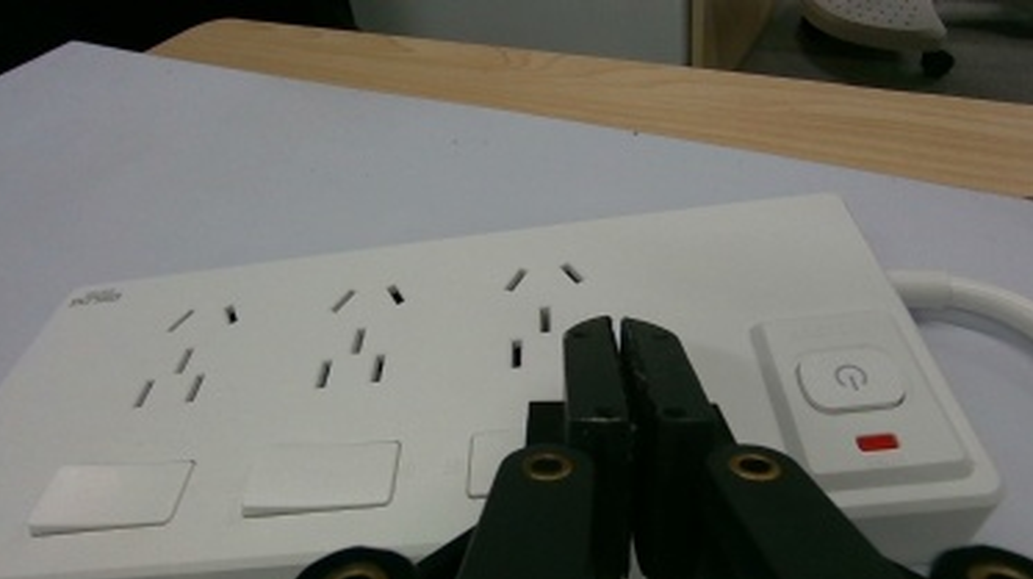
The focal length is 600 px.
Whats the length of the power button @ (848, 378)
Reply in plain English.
It measures roughly 1.8 cm.

